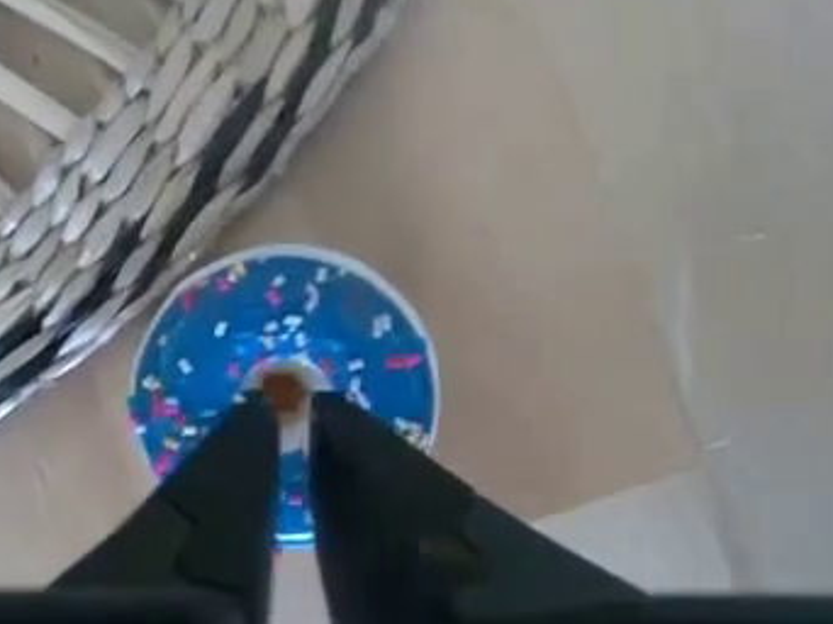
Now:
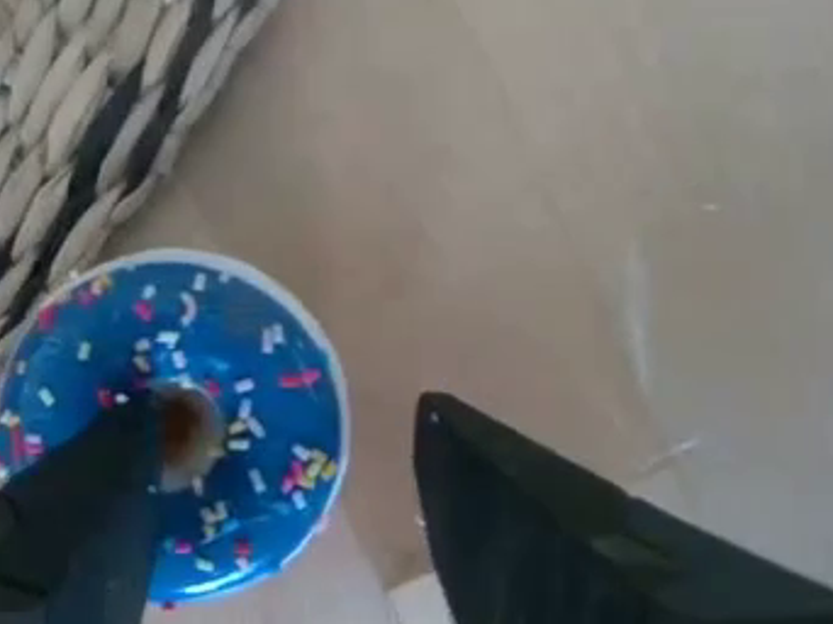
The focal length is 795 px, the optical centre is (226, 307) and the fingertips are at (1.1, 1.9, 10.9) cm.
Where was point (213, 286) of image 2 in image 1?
[332, 279]
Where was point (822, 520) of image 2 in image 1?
out of view
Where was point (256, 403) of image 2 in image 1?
[365, 380]
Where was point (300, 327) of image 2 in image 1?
[404, 317]
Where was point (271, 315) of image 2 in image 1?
[381, 306]
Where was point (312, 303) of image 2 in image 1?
[410, 295]
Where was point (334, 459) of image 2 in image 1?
[427, 431]
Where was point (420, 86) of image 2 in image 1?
[508, 113]
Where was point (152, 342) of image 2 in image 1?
[279, 324]
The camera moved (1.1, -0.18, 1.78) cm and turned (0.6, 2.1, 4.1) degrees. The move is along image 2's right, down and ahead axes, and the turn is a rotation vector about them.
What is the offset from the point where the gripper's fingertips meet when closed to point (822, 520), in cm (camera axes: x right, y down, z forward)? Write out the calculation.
Match in image 1: out of view, so can't triangulate
Depth by eye ~ 11.5 cm
Right of the camera = (x - centre x) * depth / focal length = (822 - 226) * 11.5 / 795 = 8.6 cm
Down from the camera = (y - centre y) * depth / focal length = (520 - 307) * 11.5 / 795 = 3.1 cm
Offset = (right, down, depth) - fingertips = (8.6, 3.1, 11.5) - (1.1, 1.9, 10.9) = (7.5, 1.2, 0.6) cm
Between the fingers? no
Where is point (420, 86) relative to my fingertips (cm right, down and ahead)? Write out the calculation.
Match in image 1: (508, 113)
Lens distortion: small
With the camera's turn undone = (508, 113) rotated by (-0.6, -2.1, -4.1) degrees = (461, 106)
Shift in x = 461 - 420 = 41 px
Pixels from centre = 461 - 226 = 235 px
Depth = (focal length * move right - pixels from centre * move ahead) / shift = (795 * 1.1 - 235 * 1.78) / 41 = (874.5 - 418.3) / 41 = 456.2 / 41 = 11.1 cm
Right of the camera = (x - centre x) * depth / focal length = (420 - 226) * 11.1 / 795 = 2.7 cm
Down from the camera = (y - centre y) * depth / focal length = (86 - 307) * 11.1 / 795 = -3.1 cm
Offset = (right, down, depth) - fingertips = (2.7, -3.1, 11.1) - (1.1, 1.9, 10.9) = (1.6, -5.0, 0.2) cm
Between the fingers? no
